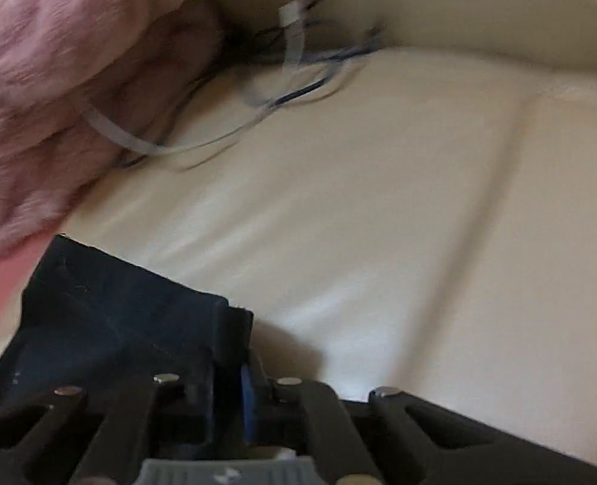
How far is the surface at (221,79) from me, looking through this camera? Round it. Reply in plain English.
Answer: The z-distance from the camera to the surface at (221,79) is 32 cm.
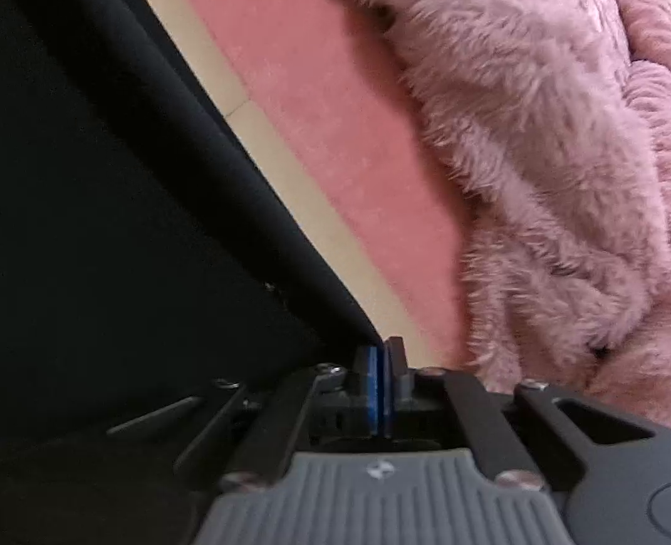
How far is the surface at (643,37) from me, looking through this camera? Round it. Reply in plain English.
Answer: The z-distance from the camera to the surface at (643,37) is 79 cm.
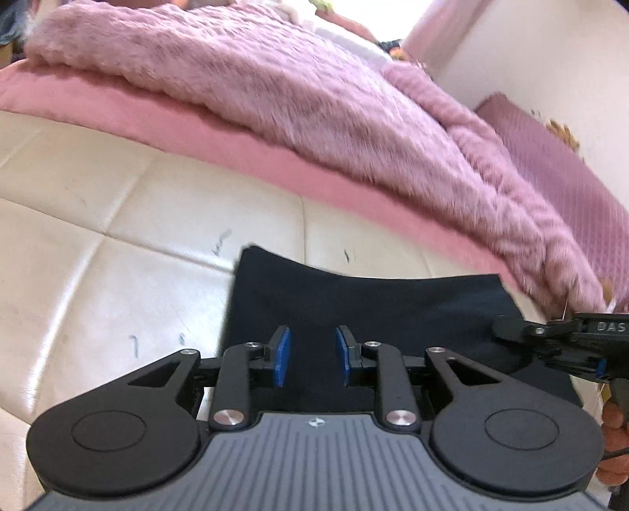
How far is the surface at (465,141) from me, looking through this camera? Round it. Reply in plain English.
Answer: The z-distance from the camera to the surface at (465,141) is 104 cm.
